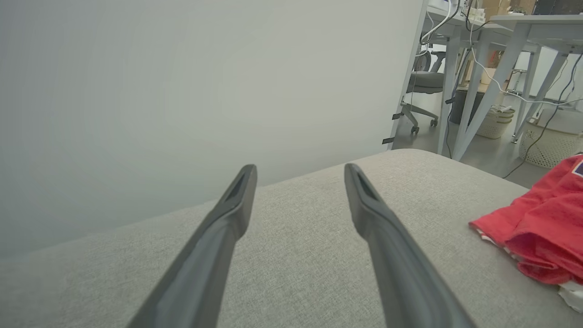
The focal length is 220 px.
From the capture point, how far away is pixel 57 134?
0.373 m

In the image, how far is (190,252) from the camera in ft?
0.204

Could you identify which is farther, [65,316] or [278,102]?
[278,102]

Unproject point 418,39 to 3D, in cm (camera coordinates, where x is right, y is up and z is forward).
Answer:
(40.1, 37.0, 68.6)

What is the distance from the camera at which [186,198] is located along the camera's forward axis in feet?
1.744

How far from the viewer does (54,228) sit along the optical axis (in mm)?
428

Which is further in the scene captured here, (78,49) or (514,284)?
(78,49)

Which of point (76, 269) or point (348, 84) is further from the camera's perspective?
point (348, 84)

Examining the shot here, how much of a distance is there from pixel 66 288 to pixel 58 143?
0.306 metres

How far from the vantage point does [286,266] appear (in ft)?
0.764

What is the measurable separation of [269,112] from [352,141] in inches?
12.60

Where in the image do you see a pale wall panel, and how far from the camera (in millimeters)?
(182, 91), 436 millimeters

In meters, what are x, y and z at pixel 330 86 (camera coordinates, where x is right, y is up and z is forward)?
(0.106, 0.190, 0.596)

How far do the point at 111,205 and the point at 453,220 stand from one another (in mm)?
632

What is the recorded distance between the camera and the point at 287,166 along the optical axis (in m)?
0.638

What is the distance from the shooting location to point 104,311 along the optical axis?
184 millimetres

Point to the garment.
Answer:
(542, 228)

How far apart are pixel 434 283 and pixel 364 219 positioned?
3.0 centimetres

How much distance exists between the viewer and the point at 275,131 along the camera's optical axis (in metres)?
0.573
